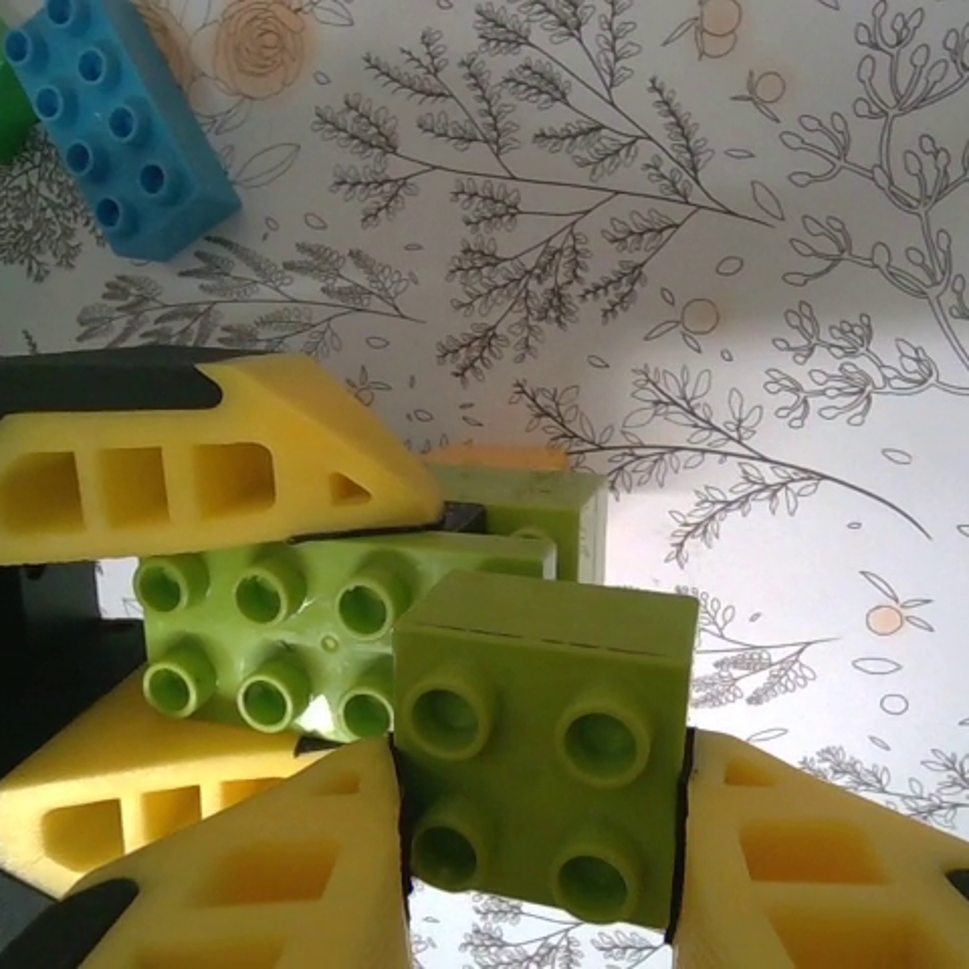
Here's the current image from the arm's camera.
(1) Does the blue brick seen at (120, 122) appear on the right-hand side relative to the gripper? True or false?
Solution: false
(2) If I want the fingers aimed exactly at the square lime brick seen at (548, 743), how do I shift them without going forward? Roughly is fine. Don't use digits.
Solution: right one millimetre, up fourteen millimetres
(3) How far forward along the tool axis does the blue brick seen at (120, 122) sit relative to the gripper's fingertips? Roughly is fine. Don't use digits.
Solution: one hundred fifty-two millimetres
